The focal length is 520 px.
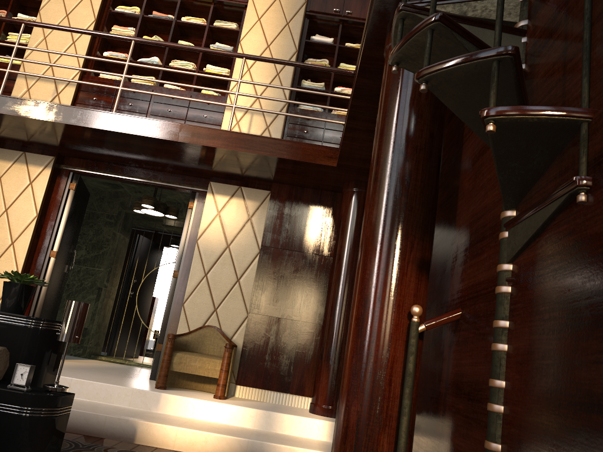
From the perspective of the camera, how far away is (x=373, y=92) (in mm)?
2993

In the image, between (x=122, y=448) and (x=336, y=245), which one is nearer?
(x=122, y=448)

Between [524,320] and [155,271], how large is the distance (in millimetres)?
5817

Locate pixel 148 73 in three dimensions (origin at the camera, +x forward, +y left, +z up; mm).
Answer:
(5582, 1640, 1633)

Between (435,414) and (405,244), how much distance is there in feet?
2.24

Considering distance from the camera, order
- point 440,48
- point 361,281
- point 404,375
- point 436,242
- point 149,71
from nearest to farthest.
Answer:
point 440,48 → point 404,375 → point 361,281 → point 436,242 → point 149,71

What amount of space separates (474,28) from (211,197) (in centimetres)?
351

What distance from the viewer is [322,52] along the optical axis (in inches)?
222

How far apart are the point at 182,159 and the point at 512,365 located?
3736 mm

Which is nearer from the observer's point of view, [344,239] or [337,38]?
[344,239]

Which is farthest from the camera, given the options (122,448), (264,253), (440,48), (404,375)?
(264,253)

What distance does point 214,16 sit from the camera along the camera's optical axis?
5671mm

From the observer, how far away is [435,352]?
7.24 ft

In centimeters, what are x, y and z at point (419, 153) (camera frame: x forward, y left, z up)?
(219, -49, 30)

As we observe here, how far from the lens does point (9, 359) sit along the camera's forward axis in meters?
2.38

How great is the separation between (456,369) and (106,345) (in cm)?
549

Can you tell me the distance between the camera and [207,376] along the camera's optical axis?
4.41m

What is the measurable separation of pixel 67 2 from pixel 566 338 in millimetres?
5784

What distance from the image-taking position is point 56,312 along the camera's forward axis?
5474mm

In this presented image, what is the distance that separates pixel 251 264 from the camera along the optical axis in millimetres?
4759

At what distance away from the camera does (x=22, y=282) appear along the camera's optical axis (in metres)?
2.57

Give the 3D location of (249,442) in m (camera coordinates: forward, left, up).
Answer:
(3.27, 0.32, -1.35)

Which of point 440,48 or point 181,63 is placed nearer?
point 440,48
